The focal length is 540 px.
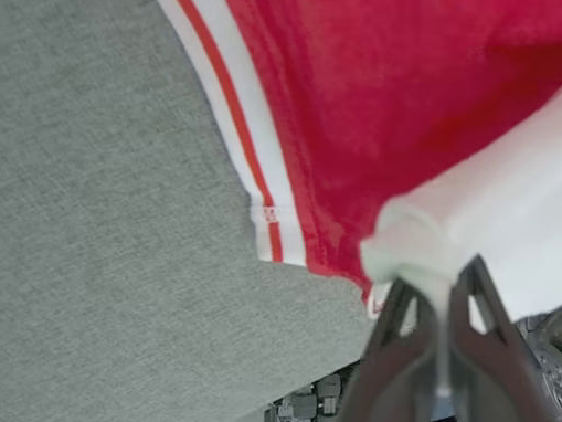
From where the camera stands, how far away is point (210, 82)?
0.173m

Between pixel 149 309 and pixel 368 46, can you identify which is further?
pixel 149 309

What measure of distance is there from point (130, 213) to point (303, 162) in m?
0.057

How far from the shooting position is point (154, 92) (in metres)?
0.173

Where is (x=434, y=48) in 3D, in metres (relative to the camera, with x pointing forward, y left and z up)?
(0.169, -0.049, 0.053)

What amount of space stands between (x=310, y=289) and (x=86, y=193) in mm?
87

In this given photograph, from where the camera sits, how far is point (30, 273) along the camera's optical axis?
19.8cm

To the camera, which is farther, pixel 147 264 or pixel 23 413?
pixel 23 413

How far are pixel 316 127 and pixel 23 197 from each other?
8.9cm

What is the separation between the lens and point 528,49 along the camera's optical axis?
165 mm

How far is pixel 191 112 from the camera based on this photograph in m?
0.177

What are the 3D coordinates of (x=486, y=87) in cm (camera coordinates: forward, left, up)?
(17.0, -6.7, 4.2)

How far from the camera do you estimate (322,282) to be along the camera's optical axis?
8.72 inches

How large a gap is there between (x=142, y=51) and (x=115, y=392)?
136 millimetres

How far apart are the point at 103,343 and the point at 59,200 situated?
60 mm

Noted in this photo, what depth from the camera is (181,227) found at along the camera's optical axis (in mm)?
196

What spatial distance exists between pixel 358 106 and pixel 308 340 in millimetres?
113

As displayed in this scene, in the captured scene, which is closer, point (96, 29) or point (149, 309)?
point (96, 29)

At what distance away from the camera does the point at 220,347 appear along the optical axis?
231mm

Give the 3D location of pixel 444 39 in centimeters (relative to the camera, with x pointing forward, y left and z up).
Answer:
(16.7, -5.2, 5.6)

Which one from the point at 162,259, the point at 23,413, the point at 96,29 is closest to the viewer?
the point at 96,29

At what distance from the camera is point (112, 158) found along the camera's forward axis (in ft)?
0.595

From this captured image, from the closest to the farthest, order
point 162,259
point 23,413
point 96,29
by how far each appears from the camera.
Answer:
point 96,29 → point 162,259 → point 23,413
